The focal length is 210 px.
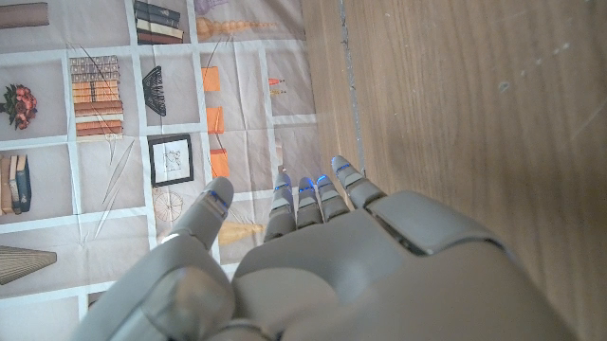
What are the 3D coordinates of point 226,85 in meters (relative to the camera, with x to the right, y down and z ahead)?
(-0.177, -0.202, 0.519)

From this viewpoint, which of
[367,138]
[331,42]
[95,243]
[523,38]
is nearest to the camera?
[523,38]

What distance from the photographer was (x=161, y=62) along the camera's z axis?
0.51 m

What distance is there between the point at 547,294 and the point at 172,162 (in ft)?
1.91

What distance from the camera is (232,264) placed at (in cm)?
50.8

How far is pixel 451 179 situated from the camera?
0.14m

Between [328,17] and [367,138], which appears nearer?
[367,138]

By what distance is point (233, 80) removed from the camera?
521 mm

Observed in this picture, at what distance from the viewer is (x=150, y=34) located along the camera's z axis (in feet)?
1.66

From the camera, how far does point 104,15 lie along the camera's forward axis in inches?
19.64

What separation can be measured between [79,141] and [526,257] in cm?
72.8

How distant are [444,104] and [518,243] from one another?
0.275 feet

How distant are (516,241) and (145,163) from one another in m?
0.61

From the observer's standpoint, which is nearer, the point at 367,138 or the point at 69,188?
the point at 367,138

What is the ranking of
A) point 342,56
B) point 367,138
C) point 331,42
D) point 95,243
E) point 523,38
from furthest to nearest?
point 95,243
point 331,42
point 342,56
point 367,138
point 523,38

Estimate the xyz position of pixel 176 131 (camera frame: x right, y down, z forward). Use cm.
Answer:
(-28.9, -9.7, 50.4)

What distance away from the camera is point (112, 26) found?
0.50 metres

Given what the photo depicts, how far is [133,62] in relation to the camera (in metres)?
0.50

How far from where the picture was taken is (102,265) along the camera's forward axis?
0.48 meters

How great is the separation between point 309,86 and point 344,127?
9.56 inches

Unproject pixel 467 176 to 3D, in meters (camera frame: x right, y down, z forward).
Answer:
(0.105, 0.001, 0.132)

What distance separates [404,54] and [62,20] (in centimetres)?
74.6
